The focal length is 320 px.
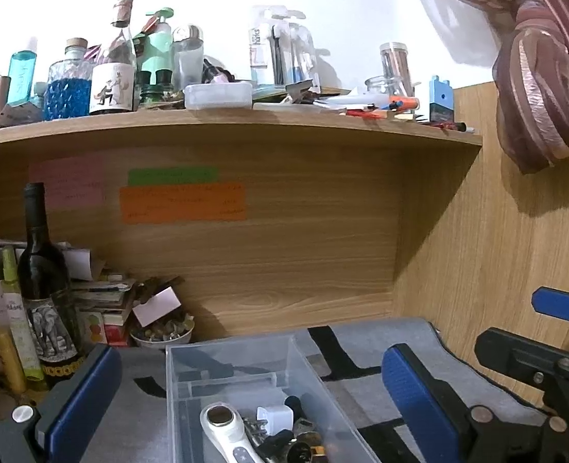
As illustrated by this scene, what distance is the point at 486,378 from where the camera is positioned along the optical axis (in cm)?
37.1

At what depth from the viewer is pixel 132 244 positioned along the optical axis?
49.0 centimetres

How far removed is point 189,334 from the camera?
46.0 centimetres

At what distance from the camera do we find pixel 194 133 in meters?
0.357

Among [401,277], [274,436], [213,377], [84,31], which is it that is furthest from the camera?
[401,277]

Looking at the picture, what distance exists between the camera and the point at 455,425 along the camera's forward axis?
62 millimetres

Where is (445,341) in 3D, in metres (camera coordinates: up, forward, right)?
(-0.185, 0.481, 0.288)

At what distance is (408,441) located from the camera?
11.21 inches

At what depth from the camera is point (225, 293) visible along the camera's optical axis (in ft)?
1.810

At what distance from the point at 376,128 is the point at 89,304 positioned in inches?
17.11

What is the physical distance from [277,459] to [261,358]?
0.152m

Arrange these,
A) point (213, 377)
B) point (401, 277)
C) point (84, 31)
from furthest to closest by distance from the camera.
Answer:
point (401, 277), point (84, 31), point (213, 377)

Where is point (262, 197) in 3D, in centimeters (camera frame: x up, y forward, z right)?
(5.9, 54.3, -3.7)

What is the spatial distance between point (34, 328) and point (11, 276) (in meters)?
0.080

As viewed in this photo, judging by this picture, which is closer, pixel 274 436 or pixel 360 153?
pixel 274 436

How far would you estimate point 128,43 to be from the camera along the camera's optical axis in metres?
0.291

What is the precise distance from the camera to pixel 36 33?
0.370 meters

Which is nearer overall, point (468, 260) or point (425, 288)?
point (468, 260)

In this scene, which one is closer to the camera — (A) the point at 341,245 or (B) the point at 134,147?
(B) the point at 134,147

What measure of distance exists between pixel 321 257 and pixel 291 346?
0.237 metres

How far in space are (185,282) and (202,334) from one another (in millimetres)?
106

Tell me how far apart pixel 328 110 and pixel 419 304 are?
16.28 inches

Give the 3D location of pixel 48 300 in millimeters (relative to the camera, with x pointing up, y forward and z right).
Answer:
(-76, 284, -271)
